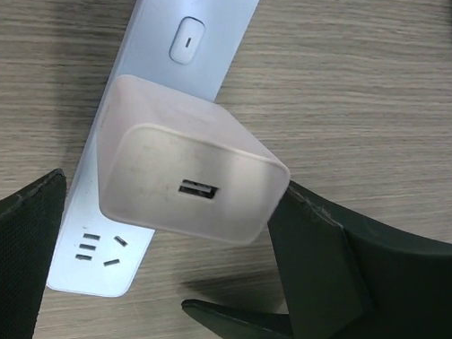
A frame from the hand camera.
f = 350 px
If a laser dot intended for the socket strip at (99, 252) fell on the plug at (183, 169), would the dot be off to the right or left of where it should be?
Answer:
right
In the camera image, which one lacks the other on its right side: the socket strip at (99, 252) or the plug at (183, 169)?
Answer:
the plug
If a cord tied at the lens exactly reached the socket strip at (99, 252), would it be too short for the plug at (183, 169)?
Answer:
no
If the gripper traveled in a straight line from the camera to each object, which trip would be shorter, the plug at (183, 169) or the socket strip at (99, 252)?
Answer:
the plug
